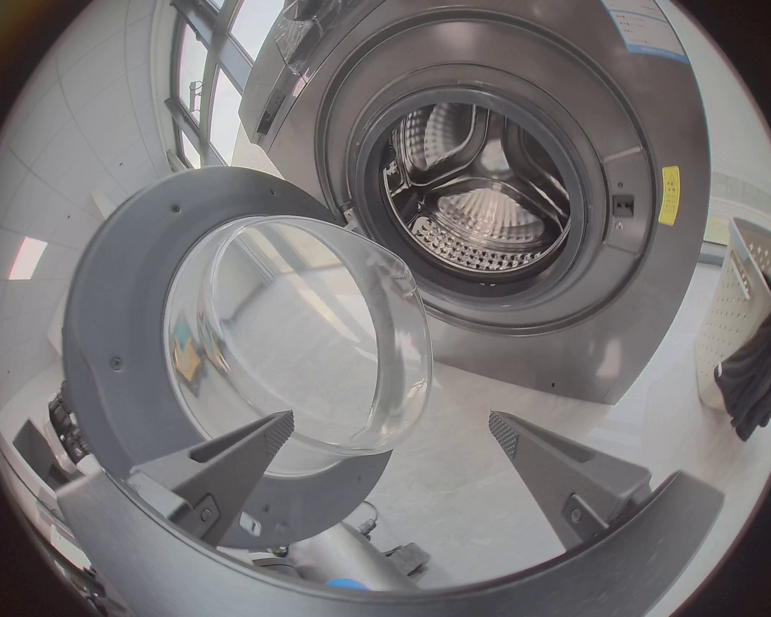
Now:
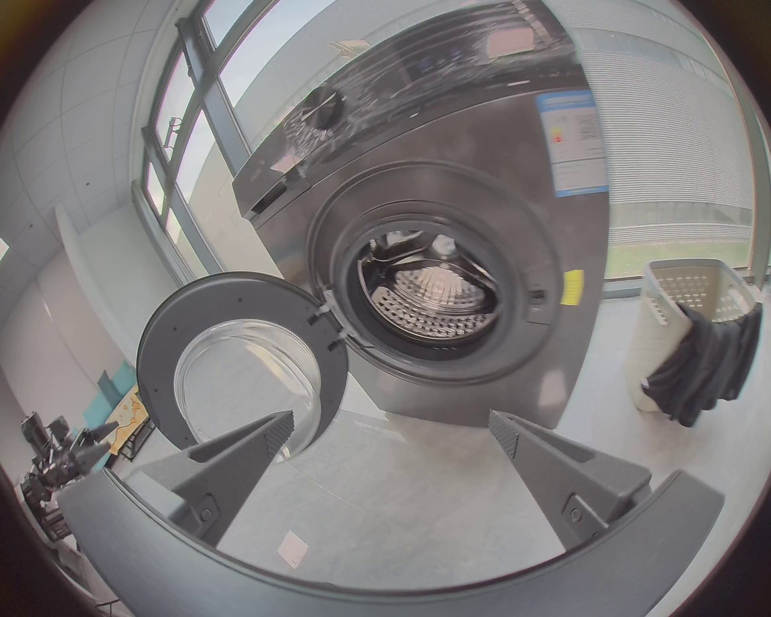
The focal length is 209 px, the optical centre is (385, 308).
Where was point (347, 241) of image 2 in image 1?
[359, 137]
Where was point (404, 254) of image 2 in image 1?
[445, 174]
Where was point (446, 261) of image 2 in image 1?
[498, 180]
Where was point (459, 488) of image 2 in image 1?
[491, 452]
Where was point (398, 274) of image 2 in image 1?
[440, 201]
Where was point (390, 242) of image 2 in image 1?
[429, 162]
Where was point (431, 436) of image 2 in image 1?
[469, 389]
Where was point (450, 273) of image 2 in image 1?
[503, 198]
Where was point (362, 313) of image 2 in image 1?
[391, 238]
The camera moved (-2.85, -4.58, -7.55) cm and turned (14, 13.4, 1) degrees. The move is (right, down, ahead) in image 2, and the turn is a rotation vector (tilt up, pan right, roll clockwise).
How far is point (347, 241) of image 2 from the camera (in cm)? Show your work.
Match in image 1: (359, 137)
Lens distortion: too large to triangulate
Depth ≈ 32.4 cm
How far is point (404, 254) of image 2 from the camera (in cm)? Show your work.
Match in image 1: (445, 174)
Lens distortion: too large to triangulate
Depth ≈ 63.3 cm
